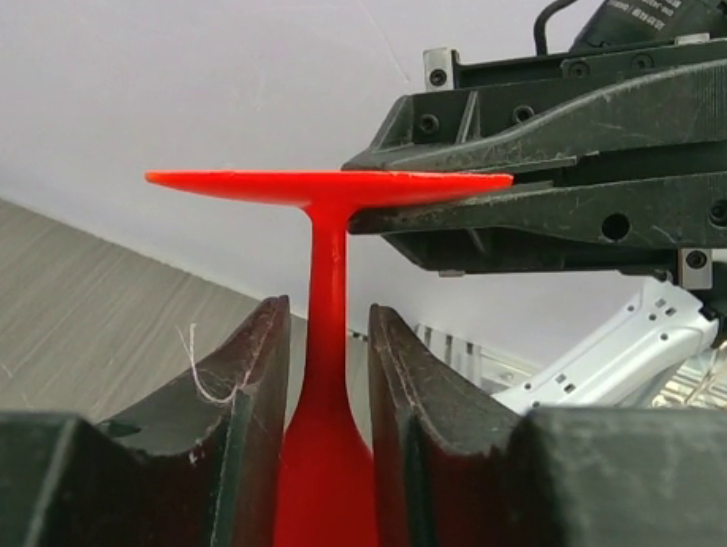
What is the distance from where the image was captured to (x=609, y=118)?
170 mm

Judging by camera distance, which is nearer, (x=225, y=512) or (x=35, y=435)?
(x=35, y=435)

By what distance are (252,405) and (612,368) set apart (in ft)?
1.546

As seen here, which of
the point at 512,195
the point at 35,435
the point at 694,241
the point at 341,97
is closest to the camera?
the point at 35,435

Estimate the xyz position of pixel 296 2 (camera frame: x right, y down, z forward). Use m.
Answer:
(-0.072, -0.293, 0.652)

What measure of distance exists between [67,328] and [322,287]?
59.1 cm

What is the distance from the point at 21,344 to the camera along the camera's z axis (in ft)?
1.972

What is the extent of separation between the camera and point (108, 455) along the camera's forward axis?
40 millimetres

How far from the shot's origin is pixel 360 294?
2.751 ft

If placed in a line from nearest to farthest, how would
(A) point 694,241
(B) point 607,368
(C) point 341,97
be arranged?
(A) point 694,241 < (B) point 607,368 < (C) point 341,97

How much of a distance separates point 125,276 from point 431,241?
608 millimetres

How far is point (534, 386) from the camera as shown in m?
0.525

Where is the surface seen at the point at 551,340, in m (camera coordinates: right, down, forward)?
(0.249, 0.087, 0.837)

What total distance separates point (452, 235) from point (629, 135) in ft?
0.198

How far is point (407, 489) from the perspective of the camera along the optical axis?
0.236 ft

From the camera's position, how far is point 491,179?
0.133m

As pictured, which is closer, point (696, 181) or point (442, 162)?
point (442, 162)

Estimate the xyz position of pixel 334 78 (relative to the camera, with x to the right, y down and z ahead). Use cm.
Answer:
(-3.2, -22.0, 69.0)

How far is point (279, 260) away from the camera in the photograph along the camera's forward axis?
0.827 metres

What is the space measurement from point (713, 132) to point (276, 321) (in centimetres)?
13.5

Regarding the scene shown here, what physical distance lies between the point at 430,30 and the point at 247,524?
64.4 cm

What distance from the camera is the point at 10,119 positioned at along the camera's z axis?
77.3cm

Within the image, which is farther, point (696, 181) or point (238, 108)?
point (238, 108)
